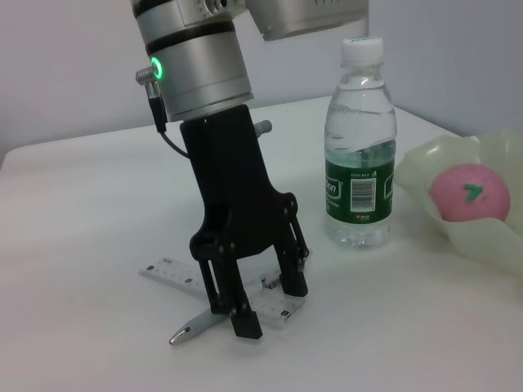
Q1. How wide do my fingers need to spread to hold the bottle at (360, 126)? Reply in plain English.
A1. From the image, the width of the bottle at (360, 126) is estimated at 2.2 inches.

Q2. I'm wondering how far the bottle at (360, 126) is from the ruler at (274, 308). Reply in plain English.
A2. Straight-line distance, the ruler at (274, 308) to the bottle at (360, 126): 6.2 inches.

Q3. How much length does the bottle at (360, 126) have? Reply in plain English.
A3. In real life, the bottle at (360, 126) is about 6.9 inches long.

